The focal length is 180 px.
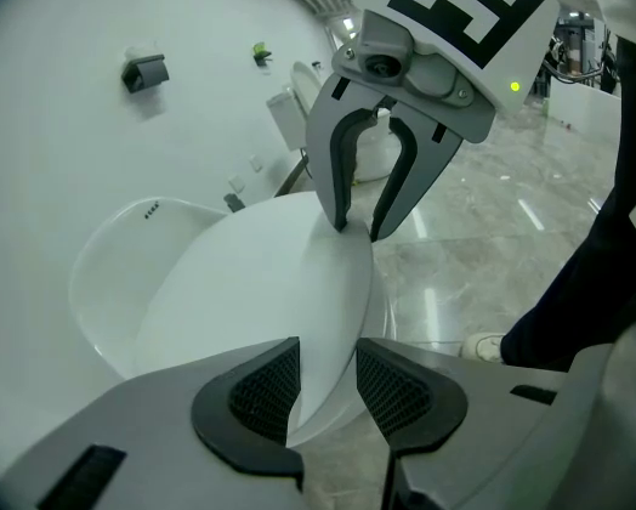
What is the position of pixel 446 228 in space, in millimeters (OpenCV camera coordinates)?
(552, -110, 687)

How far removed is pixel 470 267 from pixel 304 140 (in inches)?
41.86

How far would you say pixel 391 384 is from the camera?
0.220 ft

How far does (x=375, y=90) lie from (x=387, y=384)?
0.163 meters

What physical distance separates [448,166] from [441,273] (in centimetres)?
81.9

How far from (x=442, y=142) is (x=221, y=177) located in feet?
3.386

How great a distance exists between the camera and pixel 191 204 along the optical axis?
1.322 ft

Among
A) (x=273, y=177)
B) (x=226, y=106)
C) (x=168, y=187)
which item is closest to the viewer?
(x=168, y=187)

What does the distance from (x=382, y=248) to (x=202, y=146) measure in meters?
0.996

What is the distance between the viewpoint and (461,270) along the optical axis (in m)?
0.561

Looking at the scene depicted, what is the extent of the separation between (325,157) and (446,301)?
2.056ft

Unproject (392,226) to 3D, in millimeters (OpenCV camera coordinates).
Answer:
(59, -22, 136)

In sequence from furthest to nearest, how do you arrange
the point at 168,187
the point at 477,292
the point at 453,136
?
the point at 168,187
the point at 477,292
the point at 453,136

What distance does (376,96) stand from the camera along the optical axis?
0.090 metres

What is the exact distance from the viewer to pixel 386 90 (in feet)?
0.278

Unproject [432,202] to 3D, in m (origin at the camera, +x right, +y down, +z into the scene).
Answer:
(0.576, -0.264, 0.806)

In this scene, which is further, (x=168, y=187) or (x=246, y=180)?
(x=246, y=180)

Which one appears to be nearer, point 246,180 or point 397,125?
point 397,125

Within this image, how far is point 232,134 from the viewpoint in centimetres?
91.2

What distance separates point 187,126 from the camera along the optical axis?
0.657m

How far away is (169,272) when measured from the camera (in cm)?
36.4

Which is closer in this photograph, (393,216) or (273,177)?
(393,216)

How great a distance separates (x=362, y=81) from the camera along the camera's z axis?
8.6 cm
